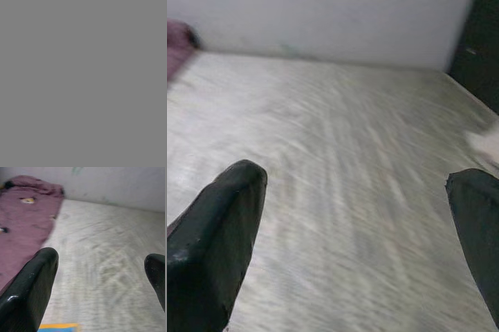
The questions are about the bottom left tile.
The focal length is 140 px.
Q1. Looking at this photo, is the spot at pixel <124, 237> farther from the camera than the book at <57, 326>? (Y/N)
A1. Y

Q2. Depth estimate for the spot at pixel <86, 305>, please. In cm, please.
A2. 48.1 cm.

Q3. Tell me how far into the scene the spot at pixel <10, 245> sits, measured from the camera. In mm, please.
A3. It's about 653 mm away.

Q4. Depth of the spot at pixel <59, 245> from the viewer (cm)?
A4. Maybe 73.4 cm.

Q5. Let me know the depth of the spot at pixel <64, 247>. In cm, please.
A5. Somewhere near 72.4 cm.

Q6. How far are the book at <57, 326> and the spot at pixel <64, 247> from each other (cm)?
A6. Estimated: 38.9 cm.

